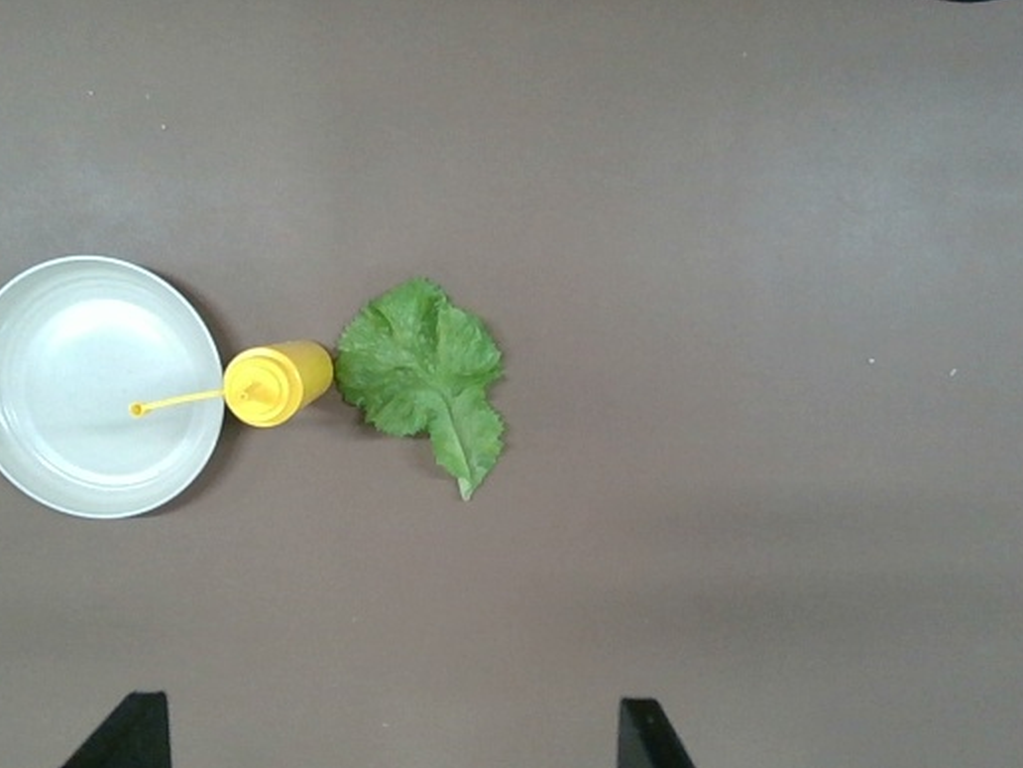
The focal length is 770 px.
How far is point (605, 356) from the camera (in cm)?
59.4
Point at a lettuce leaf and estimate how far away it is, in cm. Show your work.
Location: (417, 362)
Endpoints: (357, 317), (503, 433)
Size in the image = √((503 − 357)² + (433 − 317)²) = 186 px
True size ≈ 14.2 cm
Depth = focal length × true size / size in the image = 770 × 14.2 / 186 = 58.8 cm
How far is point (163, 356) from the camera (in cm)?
59.0
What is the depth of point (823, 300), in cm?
58.6
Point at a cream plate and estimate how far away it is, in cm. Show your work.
Location: (82, 338)
Endpoints: (94, 256), (94, 516)
Size in the image = 516 − 256 = 260 px
True size ≈ 19.8 cm
Depth = focal length × true size / size in the image = 770 × 19.8 / 260 = 58.6 cm
